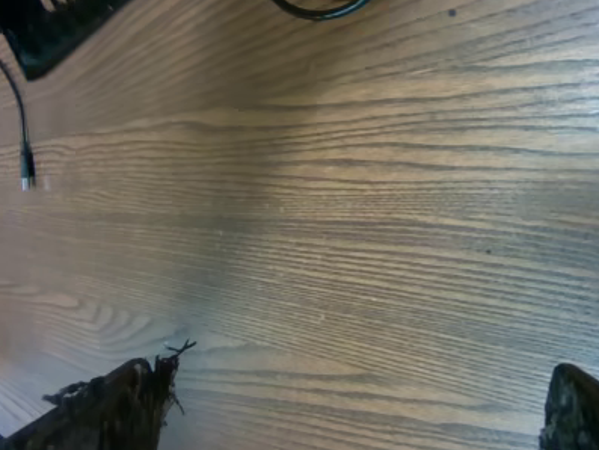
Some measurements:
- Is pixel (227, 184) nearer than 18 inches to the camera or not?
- yes
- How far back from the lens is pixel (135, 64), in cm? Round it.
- It's about 38 centimetres away.
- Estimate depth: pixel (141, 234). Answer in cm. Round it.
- The camera is 42 centimetres from pixel (141, 234).
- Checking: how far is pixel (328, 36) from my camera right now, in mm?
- Around 254 millimetres.
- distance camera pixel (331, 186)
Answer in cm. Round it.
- It's roughly 27 centimetres from the lens.
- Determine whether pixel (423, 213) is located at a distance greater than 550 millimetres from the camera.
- no
